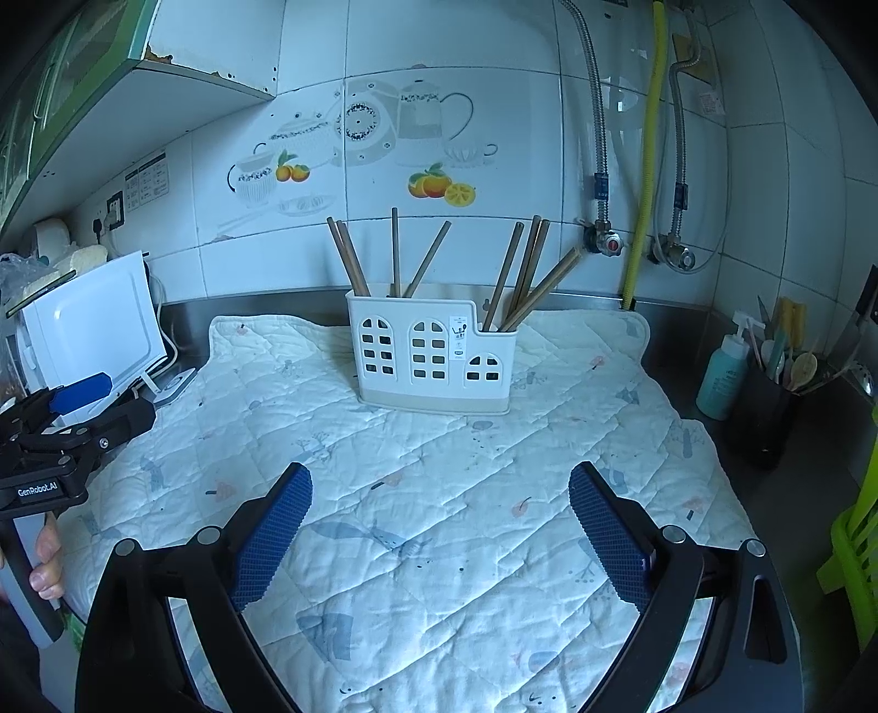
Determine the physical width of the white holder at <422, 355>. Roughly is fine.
Approx. 7 inches.
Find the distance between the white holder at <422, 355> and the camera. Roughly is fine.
Approx. 15 inches.
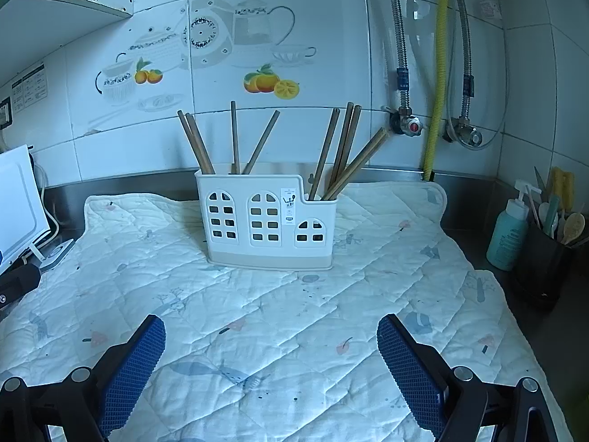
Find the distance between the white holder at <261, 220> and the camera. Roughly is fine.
Approx. 15 inches.
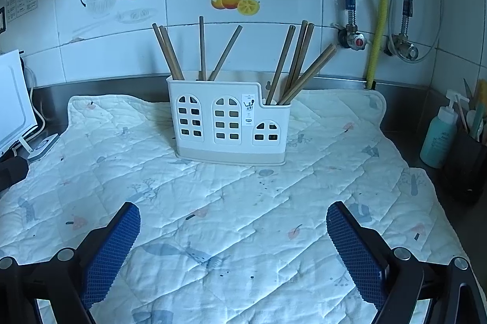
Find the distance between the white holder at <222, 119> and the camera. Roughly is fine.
Approx. 15 inches.
